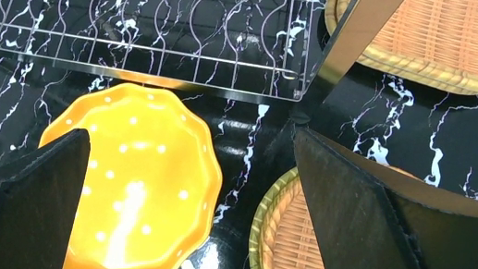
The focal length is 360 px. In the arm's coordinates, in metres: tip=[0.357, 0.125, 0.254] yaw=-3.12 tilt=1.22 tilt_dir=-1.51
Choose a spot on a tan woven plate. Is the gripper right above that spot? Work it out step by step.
Tan woven plate: at (295, 253)
Going straight down, the gripper lands at: (214, 185)
Gap right in the image: about 0.071 m
Gap up in the image: about -0.060 m
Image right, in the arm's axes = (cos(yaw), sin(yaw)) = (cos(-3.12), sin(-3.12)) = (-1.000, -0.022)
Image up, in the arm's axes = (-sin(yaw), cos(yaw)) = (0.022, -1.000)
Move = gap right * image right + gap up * image up = 0.071 * (-1.000, -0.022) + (-0.060) * (0.022, -1.000) = (-0.072, 0.058) m
Goal = tip + move = (0.357, 0.125) + (-0.072, 0.058) = (0.285, 0.183) m
Length of the move = sqrt((-0.072)^2 + 0.058^2) = 0.092 m
Lined up (within 0.02 m)? 0.092 >= 0.02, so no
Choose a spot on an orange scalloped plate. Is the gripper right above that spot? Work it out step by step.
Orange scalloped plate: at (136, 189)
Going straight down, the gripper lands at: (214, 185)
Gap right in the image: about -0.078 m
Gap up in the image: about -0.001 m
Image right, in the arm's axes = (cos(yaw), sin(yaw)) = (cos(-3.12), sin(-3.12)) = (-1.000, -0.022)
Image up, in the arm's axes = (-sin(yaw), cos(yaw)) = (0.022, -1.000)
Move = gap right * image right + gap up * image up = -0.078 * (-1.000, -0.022) + (-0.001) * (0.022, -1.000) = (0.078, 0.003) m
Goal = tip + move = (0.357, 0.125) + (0.078, 0.003) = (0.435, 0.128) m
Length of the move = sqrt(0.078^2 + 0.003^2) = 0.078 m
Lined up (within 0.02 m)? 0.078 >= 0.02, so no
